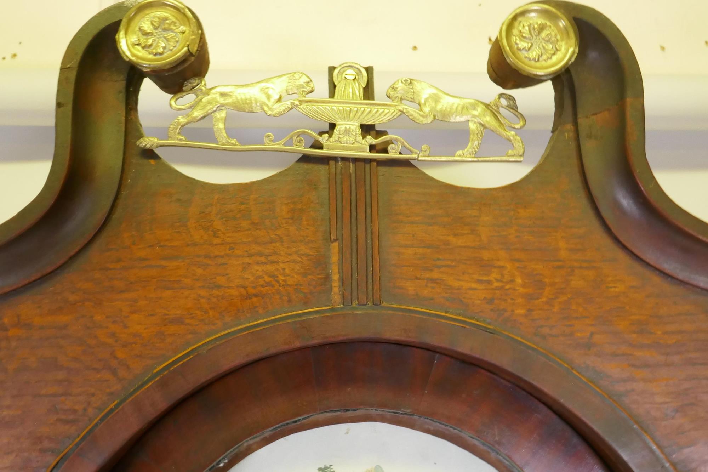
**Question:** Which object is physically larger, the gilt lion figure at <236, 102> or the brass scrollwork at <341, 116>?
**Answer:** the brass scrollwork

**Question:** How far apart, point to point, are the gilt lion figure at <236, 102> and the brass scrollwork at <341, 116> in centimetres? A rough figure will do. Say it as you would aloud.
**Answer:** six centimetres

